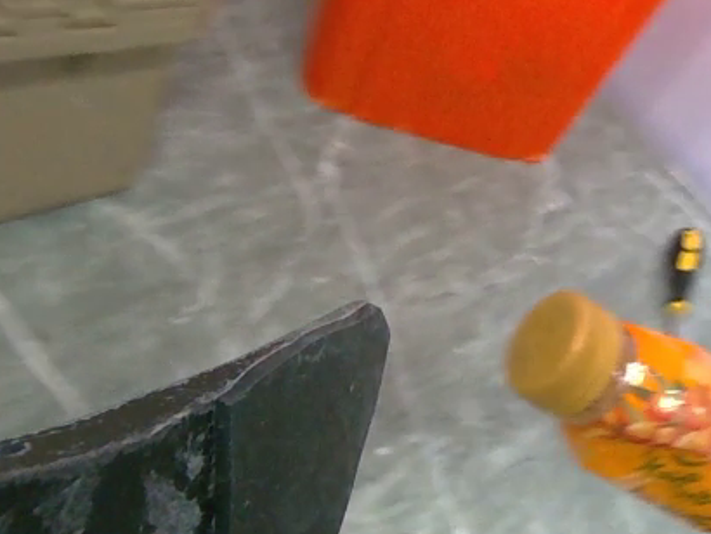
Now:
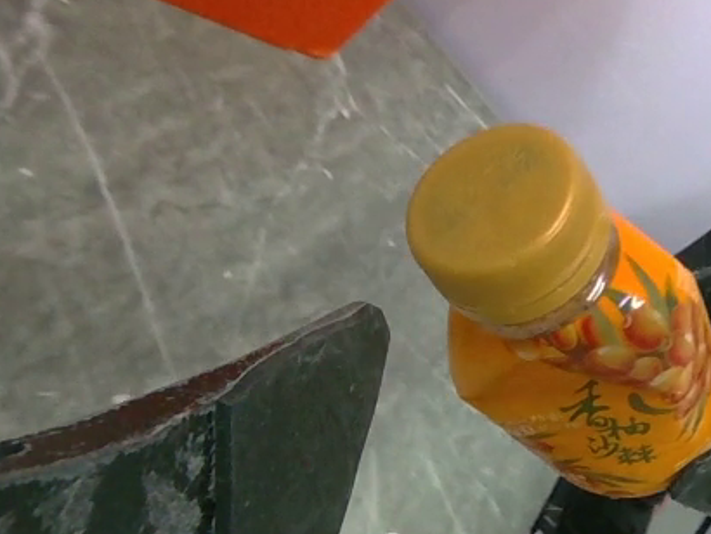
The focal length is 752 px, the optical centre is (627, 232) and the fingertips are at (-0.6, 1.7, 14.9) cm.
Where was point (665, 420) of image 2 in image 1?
[706, 470]
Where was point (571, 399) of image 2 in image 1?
[639, 461]
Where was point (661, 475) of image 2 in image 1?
out of view
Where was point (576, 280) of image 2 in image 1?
[599, 381]
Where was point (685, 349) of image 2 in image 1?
[697, 419]
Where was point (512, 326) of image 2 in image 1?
[575, 417]
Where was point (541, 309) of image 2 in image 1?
[584, 403]
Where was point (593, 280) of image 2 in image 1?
[614, 378]
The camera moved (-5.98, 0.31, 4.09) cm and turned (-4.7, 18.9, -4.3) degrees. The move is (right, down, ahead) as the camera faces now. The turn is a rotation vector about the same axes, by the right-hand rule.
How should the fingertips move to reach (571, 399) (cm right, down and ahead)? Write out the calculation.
Same point in image 1: (639, 461)
Lens distortion: small
Corrected for the turn = (639, 461) rotated by (4.7, -18.9, 4.3) degrees = (370, 396)
Shift in x = 370 - 571 = -201 px
Pixels from centre = 370 - 627 = -257 px
Depth = (focal length * move right - pixels from centre * move ahead) / shift = (752 * (-5.98) - (-257) * 4.09) / (-201) = (-4496.96 - (-1051.13)) / (-201) = -3445.83 / (-201) = 17.1 cm
Right of the camera = (x - centre x) * depth / focal length = (571 - 627) * 17.1 / 752 = -1.3 cm
Down from the camera = (y - centre y) * depth / focal length = (399 - 232) * 17.1 / 752 = 3.8 cm
Offset = (right, down, depth) - fingertips = (-1.3, 3.8, 17.1) - (-0.6, 1.7, 14.9) = (-0.7, 2.1, 2.2) cm
Is that point where the fingertips would close? no
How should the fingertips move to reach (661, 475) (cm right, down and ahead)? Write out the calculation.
Same point in image 1: out of view, so can't triangulate
Estimated depth ≈ 20.5 cm
Right of the camera = (x - centre x) * depth / focal length = (661 - 627) * 20.5 / 752 = 0.9 cm
Down from the camera = (y - centre y) * depth / focal length = (475 - 232) * 20.5 / 752 = 6.6 cm
Offset = (right, down, depth) - fingertips = (0.9, 6.6, 20.5) - (-0.6, 1.7, 14.9) = (1.5, 4.9, 5.6) cm
Is that point where the fingertips would close? no
